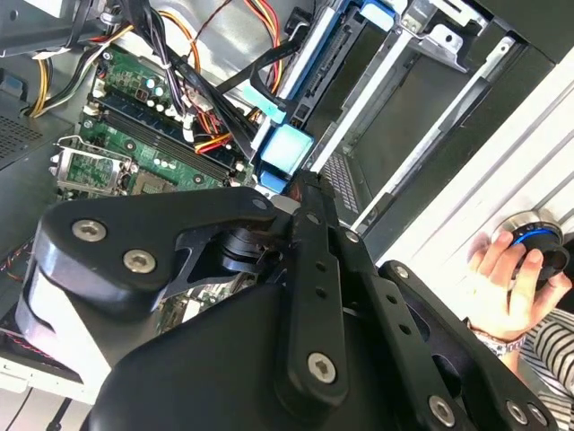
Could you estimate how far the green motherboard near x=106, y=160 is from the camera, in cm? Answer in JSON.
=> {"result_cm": 36.8}
